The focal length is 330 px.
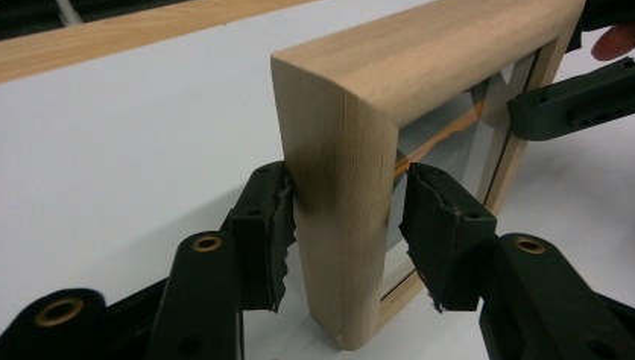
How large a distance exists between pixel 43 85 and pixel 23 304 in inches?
6.35

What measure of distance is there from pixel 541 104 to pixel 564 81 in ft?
0.04

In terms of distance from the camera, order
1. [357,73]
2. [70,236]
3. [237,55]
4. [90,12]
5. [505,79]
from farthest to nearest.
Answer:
[90,12] → [237,55] → [70,236] → [505,79] → [357,73]

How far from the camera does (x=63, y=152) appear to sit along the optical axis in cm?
19.7

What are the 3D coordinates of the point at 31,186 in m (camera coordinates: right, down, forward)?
(-0.158, 0.003, 0.181)

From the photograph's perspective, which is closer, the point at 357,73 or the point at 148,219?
the point at 357,73

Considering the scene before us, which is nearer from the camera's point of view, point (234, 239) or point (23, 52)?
point (234, 239)

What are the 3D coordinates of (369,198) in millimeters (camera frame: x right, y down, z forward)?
(13, 4, 79)

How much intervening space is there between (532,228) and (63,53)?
1.274 feet

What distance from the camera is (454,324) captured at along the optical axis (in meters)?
0.16

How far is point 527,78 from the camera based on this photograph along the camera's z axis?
0.405ft

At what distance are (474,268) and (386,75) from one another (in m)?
0.05

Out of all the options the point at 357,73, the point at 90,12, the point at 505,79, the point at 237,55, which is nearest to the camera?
the point at 357,73

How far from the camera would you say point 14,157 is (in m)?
0.19

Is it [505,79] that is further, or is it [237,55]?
[237,55]

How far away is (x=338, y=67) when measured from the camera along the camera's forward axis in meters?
0.07

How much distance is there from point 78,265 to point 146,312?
0.405 ft

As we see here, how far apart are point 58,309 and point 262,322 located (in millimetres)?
105

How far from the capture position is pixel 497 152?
153mm

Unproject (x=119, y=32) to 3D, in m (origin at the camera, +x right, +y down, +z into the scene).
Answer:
(-0.190, -0.141, 0.314)

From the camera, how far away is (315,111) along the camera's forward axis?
74mm

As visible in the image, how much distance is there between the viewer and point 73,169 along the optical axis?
0.19 metres

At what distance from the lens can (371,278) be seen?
9.8 cm
